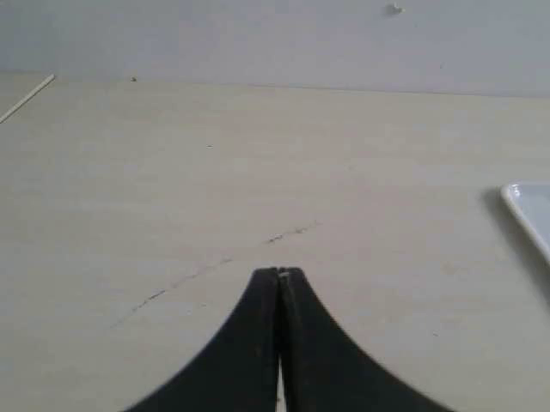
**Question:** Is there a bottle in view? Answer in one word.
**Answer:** No

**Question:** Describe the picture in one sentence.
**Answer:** A dark gripper points over a mostly bare, pale wooden surface with dark marks on it, with part of a white tray-like object at the right and a thin pale stick at the upper left.

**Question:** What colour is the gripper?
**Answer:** The gripper is black.

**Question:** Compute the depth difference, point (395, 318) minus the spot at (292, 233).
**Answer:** -2.8 inches

